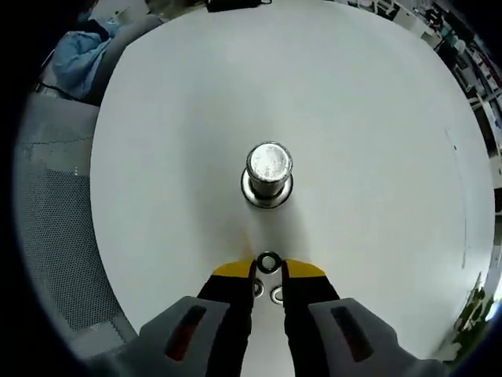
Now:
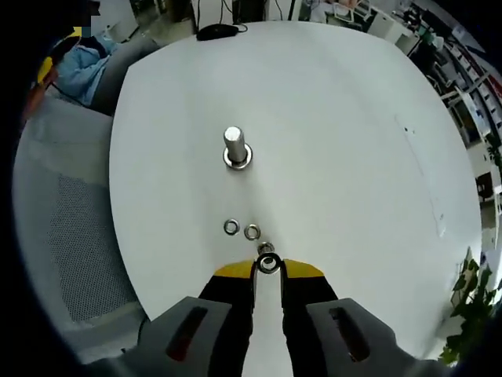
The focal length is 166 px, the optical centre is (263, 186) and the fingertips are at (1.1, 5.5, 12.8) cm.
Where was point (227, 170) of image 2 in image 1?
[246, 202]
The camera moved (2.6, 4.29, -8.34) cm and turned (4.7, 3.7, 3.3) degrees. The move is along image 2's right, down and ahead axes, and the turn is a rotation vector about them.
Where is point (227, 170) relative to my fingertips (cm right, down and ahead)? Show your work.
Match in image 1: (246, 202)
Lens distortion: small
Without the rotation = (246, 202) rotated by (-4.7, -3.7, -3.3) degrees = (236, 217)
Disparity in y = 217 - 170 = 47 px
Pixels from centre = 217 - 186 = 31 px
Depth = (focal length * move down - pixels from centre * move ahead) / disparity = (166 * 4.29 - 31 * (-8.34)) / 47 = (712.14 - (-258.54)) / 47 = 970.68 / 47 = 20.7 cm
Right of the camera ≈ -4.6 cm
Down from the camera ≈ -2.1 cm
Offset = (right, down, depth) - fingertips = (-4.6, -2.1, 20.7) - (1.1, 5.5, 12.8) = (-5.7, -7.6, 7.9) cm
Between the fingers? no
